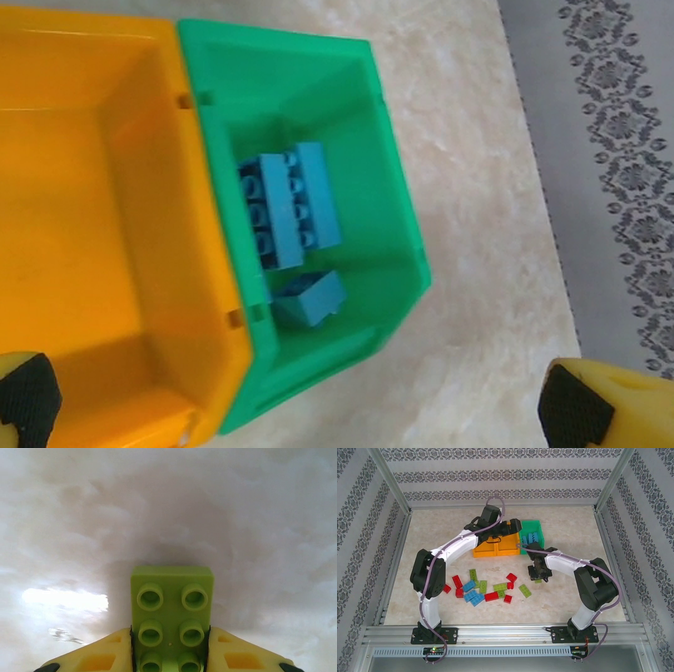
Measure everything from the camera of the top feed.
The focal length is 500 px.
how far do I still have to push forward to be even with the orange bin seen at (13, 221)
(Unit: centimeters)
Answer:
The orange bin seen at (13, 221): 12.0 centimeters.
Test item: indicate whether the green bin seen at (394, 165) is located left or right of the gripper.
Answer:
Right, I think.
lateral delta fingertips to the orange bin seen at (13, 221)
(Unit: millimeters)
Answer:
It's 125 millimeters to the left.
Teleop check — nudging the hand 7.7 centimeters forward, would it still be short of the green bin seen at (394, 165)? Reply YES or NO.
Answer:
YES
